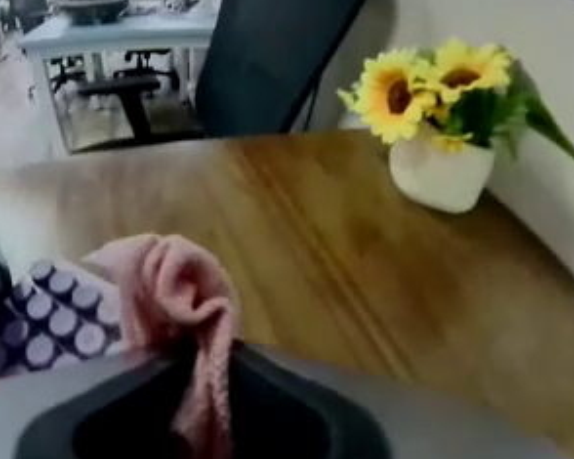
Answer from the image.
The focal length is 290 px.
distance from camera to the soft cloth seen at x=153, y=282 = 9.7 cm
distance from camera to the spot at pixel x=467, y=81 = 24.3 cm
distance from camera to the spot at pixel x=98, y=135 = 163.9 cm
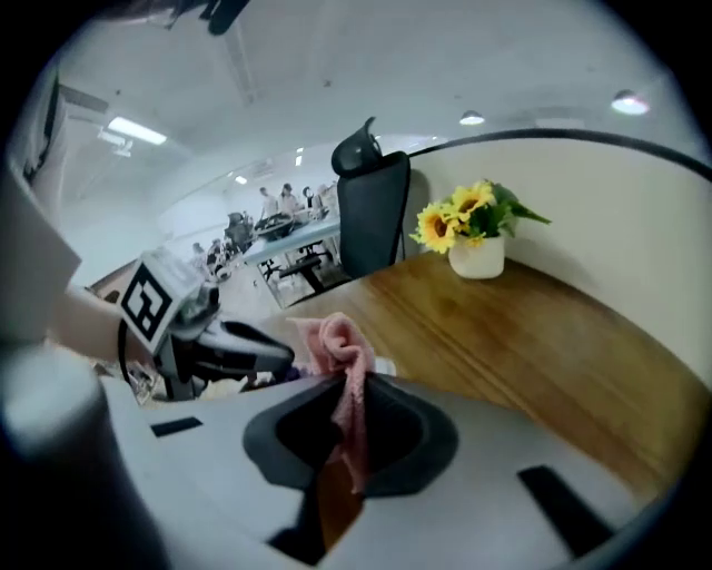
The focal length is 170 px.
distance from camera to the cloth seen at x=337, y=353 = 10.1 cm
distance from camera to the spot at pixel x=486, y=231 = 24.1 cm
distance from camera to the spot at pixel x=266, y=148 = 257.0 cm
